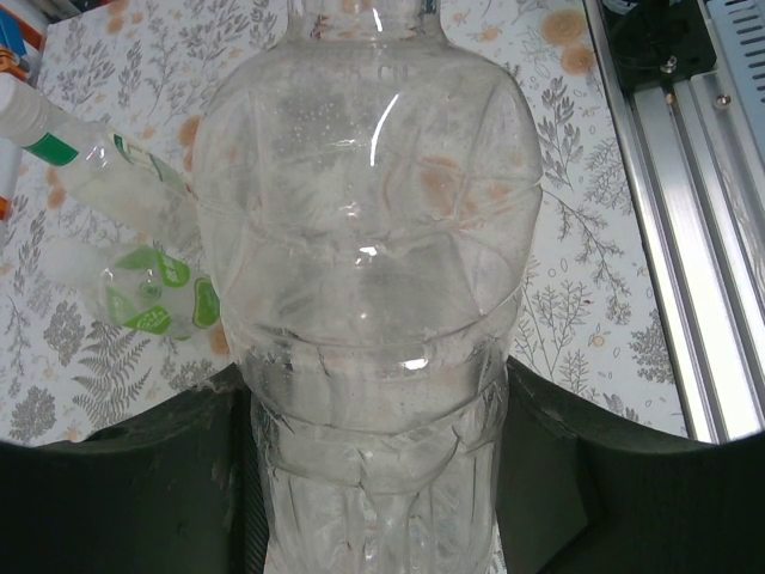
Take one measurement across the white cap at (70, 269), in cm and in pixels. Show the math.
True size ≈ 3.1 cm
Edges: (65, 285), (80, 242)
Apparent size = √((80 − 65)² + (285 − 242)²) = 46 px
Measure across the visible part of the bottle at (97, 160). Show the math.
True size ≈ 6.4 cm
Edges: (76, 199), (113, 132)
Apparent size = √((113 − 76)² + (199 − 132)²) = 77 px
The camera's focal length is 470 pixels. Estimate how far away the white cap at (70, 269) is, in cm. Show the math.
Distance = focal length × true size ÷ apparent size = 470 × 3.1 ÷ 46 = 31.7 cm
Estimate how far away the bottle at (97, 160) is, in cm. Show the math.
Distance = focal length × true size ÷ apparent size = 470 × 6.4 ÷ 77 = 39.1 cm
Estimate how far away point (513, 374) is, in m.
0.110
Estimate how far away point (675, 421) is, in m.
0.319
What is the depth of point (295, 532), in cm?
11.5
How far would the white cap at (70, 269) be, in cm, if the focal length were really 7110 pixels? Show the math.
Distance = focal length × true size ÷ apparent size = 7110 × 3.1 ÷ 46 = 479.2 cm
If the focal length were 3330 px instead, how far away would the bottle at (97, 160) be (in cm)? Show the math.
Distance = focal length × true size ÷ apparent size = 3330 × 6.4 ÷ 77 = 276.8 cm
